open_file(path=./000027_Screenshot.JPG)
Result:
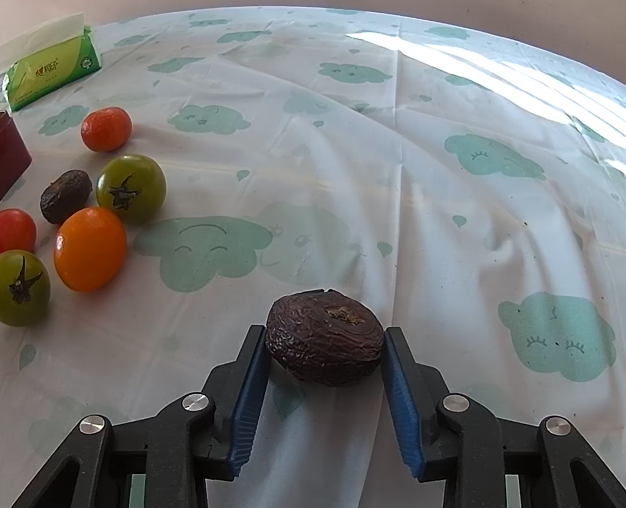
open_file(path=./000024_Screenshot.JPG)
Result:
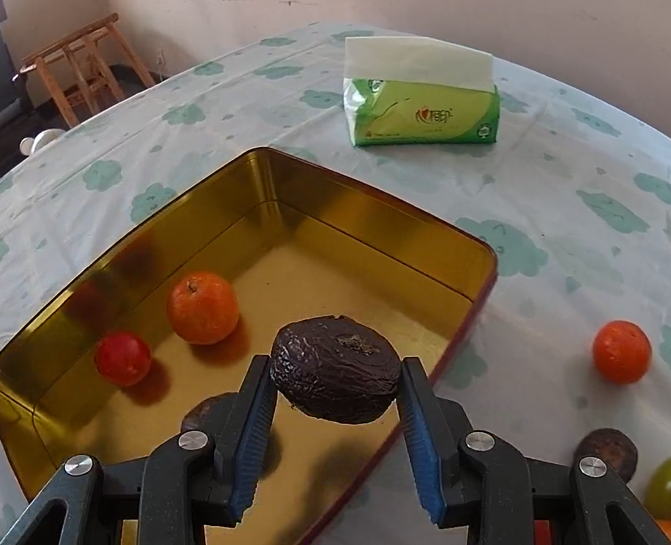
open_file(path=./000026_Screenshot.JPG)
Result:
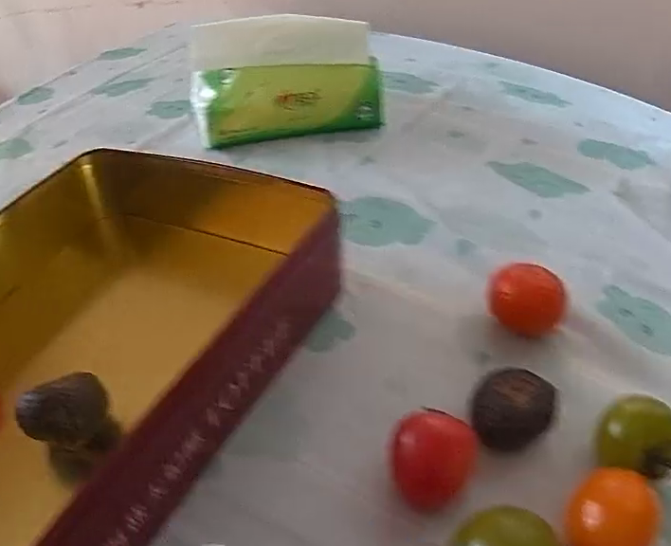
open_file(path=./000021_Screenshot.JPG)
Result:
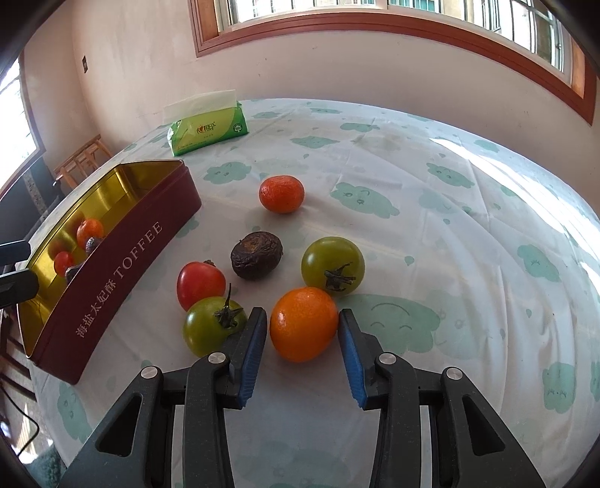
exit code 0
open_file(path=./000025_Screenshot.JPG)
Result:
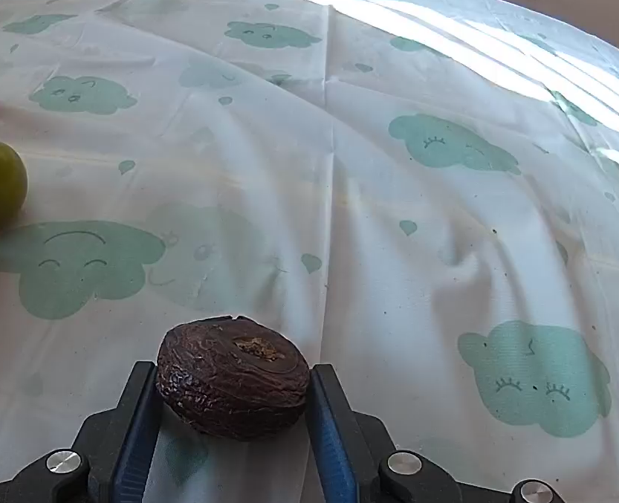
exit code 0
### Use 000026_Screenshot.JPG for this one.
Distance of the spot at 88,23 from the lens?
Approximately 1267 millimetres

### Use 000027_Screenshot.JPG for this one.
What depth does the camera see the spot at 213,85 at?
Approximately 269 millimetres

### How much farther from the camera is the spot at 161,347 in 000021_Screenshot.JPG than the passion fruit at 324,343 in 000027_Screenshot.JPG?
21 millimetres

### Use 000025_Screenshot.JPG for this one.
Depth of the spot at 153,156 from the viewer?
Approximately 187 millimetres

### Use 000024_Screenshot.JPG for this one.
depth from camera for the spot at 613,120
Approximately 372 millimetres

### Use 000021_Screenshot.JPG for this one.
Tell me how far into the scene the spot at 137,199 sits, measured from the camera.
Approximately 251 millimetres

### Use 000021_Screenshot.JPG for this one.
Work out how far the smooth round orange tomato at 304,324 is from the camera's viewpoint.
Approximately 102 millimetres

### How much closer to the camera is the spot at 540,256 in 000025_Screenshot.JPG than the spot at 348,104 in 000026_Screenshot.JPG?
247 millimetres

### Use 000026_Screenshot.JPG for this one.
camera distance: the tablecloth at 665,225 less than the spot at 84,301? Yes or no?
No

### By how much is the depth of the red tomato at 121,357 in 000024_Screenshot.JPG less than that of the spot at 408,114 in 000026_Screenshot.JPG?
291 millimetres

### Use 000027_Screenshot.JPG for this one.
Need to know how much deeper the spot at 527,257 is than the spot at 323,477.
Approximately 54 millimetres

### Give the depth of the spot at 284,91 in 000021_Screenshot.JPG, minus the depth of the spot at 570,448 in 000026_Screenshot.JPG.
476 millimetres

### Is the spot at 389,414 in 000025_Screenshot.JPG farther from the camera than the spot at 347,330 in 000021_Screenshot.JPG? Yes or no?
Yes

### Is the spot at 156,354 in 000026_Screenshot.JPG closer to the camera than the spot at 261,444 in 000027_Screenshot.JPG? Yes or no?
No

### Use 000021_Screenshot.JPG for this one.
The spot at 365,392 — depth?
Approximately 66 millimetres

